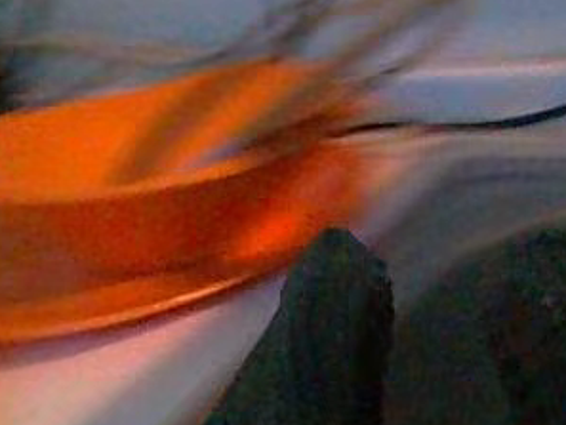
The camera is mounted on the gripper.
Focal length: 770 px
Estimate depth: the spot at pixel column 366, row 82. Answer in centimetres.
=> About 48.8 centimetres.
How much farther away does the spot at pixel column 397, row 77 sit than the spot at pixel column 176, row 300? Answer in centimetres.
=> About 16.1 centimetres.
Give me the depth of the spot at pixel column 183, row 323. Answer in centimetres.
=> About 31.1 centimetres.
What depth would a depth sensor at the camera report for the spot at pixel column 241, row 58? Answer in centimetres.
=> About 50.9 centimetres.
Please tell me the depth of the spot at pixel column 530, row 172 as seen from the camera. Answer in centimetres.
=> About 37.4 centimetres.
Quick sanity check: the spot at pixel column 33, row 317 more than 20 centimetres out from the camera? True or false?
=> True.
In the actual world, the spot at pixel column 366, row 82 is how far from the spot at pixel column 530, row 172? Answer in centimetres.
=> About 14.8 centimetres.
